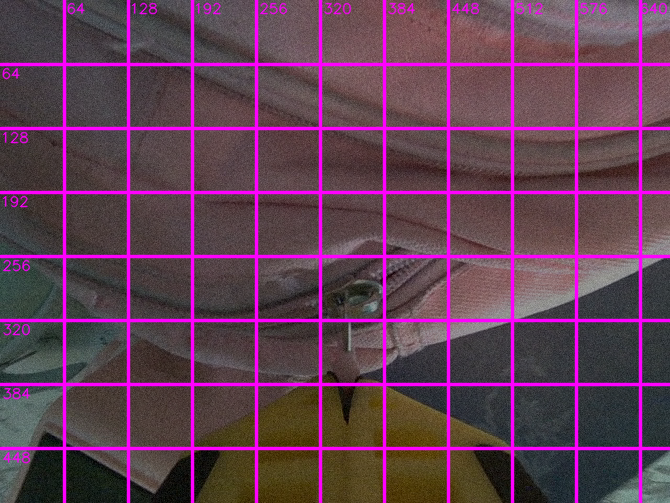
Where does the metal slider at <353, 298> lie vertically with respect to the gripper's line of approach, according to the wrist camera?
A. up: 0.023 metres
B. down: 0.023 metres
A
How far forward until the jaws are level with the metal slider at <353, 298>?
0.008 metres.
